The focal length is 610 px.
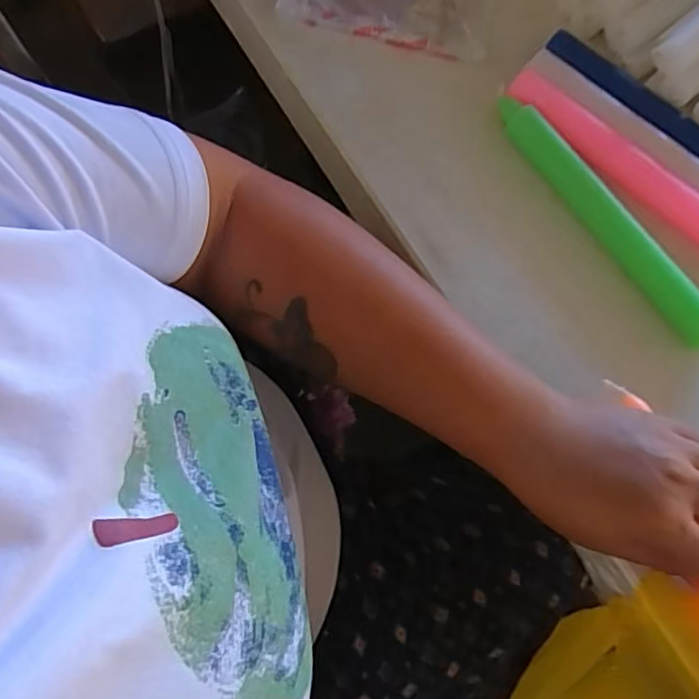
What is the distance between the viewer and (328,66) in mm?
443

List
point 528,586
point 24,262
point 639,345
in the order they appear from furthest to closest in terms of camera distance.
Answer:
point 528,586
point 639,345
point 24,262

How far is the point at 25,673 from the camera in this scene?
16.7 cm

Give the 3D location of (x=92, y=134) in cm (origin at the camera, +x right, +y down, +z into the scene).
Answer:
(-11.0, -9.2, 26.0)

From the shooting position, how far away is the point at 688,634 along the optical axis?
0.32 meters

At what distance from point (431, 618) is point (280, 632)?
238mm

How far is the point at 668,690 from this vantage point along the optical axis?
341mm

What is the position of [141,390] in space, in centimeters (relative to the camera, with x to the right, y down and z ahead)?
(-7.7, 1.5, 22.5)

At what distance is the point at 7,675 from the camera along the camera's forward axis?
0.541 feet

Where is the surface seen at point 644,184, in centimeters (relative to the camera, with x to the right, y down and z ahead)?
(19.5, -10.9, 40.4)

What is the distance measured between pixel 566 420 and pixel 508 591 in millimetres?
234

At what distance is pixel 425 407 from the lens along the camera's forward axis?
1.047ft

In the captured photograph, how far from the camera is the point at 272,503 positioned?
28.0 cm

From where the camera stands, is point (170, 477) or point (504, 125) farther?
point (504, 125)

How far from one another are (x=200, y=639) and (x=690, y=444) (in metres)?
0.25

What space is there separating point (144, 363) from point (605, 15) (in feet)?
1.33

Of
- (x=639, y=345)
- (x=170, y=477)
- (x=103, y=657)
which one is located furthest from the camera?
(x=639, y=345)

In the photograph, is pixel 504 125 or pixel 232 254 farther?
pixel 504 125

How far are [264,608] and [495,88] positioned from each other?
361 millimetres

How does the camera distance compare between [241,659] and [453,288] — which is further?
[453,288]

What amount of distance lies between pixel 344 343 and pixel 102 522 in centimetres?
15.1

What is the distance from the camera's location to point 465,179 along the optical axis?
410 mm

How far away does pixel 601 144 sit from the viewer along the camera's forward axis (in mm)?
411
